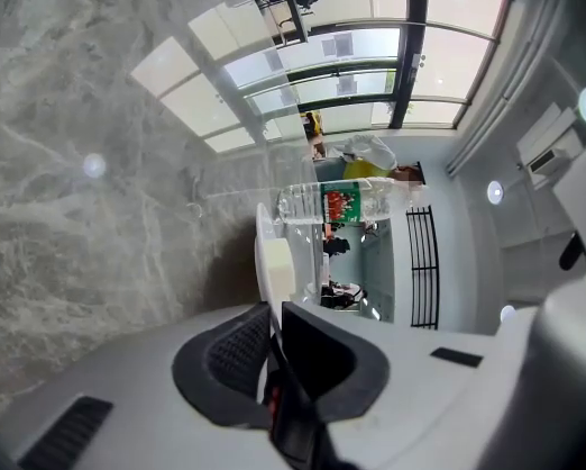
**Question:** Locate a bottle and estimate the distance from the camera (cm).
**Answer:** (346, 202), 24.0 cm

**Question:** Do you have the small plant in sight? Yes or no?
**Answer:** No

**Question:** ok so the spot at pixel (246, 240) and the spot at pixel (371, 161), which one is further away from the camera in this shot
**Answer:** When the spot at pixel (246, 240) and the spot at pixel (371, 161) are compared by camera distance, the farther is the spot at pixel (371, 161).

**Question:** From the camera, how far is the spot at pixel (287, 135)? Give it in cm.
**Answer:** The camera is separated from the spot at pixel (287, 135) by 34.4 cm.

